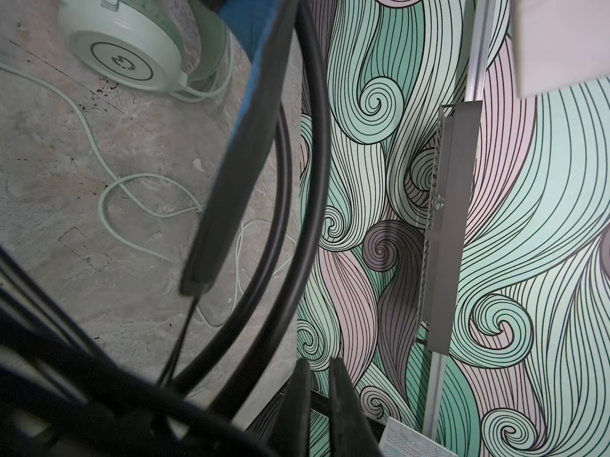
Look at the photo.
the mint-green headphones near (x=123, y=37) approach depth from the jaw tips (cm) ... 21.8
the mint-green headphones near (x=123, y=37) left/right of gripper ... left
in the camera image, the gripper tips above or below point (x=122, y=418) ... above
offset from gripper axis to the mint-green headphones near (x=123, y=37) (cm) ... left by 17.2; up by 12.5
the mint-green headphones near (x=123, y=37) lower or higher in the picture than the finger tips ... higher
